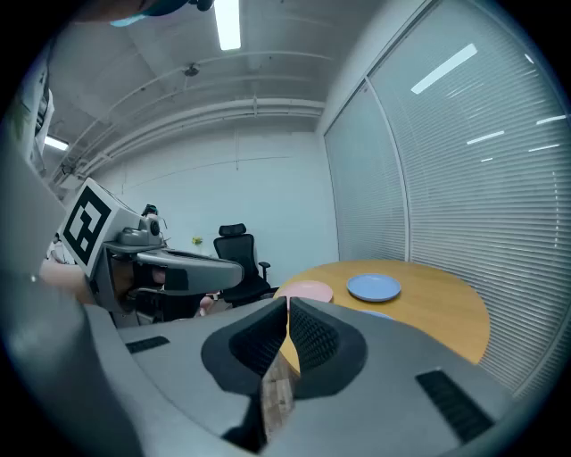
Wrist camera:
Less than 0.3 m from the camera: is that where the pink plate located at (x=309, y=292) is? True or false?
False
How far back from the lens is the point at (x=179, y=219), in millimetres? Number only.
1953
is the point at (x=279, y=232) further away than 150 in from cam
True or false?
False
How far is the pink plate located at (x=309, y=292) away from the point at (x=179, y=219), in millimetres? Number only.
2371
